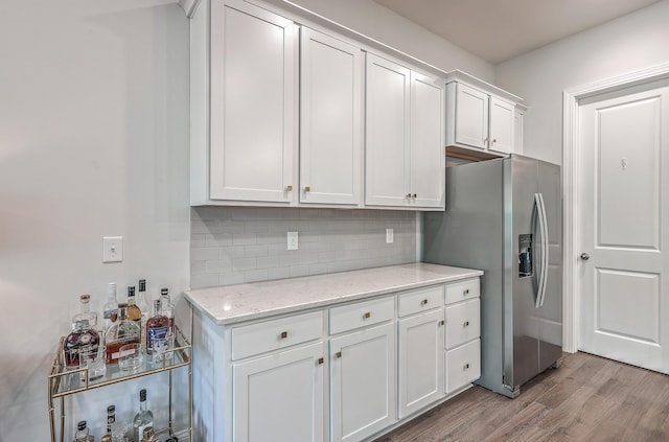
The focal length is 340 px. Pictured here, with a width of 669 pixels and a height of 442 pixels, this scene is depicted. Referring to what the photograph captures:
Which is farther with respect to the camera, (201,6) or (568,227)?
(568,227)

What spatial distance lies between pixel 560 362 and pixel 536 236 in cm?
133

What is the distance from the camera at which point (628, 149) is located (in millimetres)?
3021

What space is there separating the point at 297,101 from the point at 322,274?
3.83ft

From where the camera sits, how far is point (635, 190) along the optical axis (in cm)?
298

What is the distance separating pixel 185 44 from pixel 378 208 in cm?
152

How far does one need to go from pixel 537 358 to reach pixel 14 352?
3.24 metres

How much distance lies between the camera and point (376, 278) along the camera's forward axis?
7.45 feet

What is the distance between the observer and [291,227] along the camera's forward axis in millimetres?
2281

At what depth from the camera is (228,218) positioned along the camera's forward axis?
6.64ft

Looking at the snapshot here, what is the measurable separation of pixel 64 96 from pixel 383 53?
1.87 m

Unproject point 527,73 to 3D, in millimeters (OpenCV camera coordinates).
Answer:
(2049, -1566, 3625)

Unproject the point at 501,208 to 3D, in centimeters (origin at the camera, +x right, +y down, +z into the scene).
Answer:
(122, -9, 249)

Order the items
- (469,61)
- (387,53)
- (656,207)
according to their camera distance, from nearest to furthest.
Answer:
(387,53) < (656,207) < (469,61)

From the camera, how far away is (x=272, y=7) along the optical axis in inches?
72.5

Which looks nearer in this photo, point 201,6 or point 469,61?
point 201,6

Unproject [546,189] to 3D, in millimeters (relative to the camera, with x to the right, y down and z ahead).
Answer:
(1732, -257, 2793)

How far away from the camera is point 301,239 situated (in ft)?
7.64

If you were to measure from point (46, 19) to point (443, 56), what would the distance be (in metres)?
3.04

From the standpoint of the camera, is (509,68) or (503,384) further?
(509,68)

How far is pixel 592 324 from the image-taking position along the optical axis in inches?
128

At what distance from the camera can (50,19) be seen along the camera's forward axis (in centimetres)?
154

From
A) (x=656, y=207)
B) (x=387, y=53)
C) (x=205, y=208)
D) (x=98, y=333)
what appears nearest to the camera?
(x=98, y=333)
